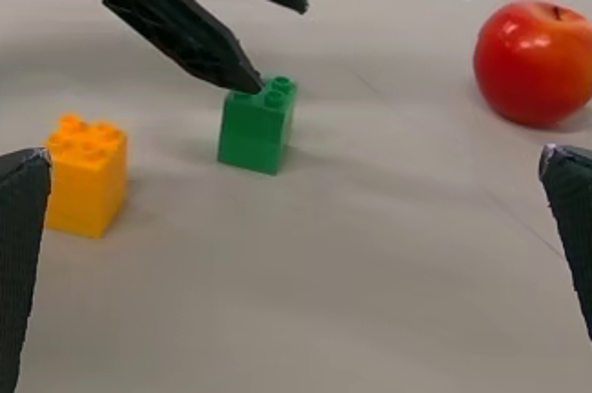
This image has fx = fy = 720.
Quick check: width of the studded green cube at column 259, row 120? Use m.
=> 0.032 meters
